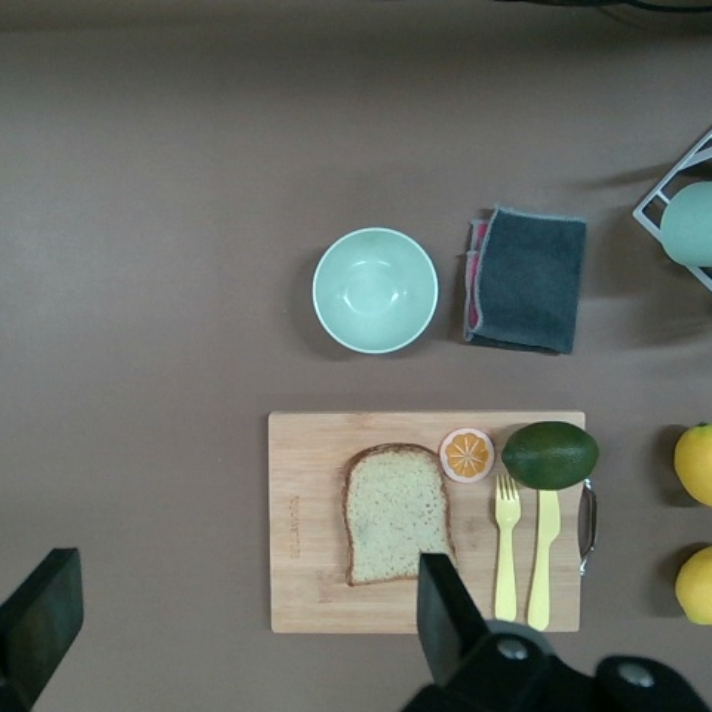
Measured against the orange slice, the cutting board at (313, 445) falls to the left in the image.
The side of the image the cutting board at (313, 445) must move toward to reach the cutlery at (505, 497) is the right.
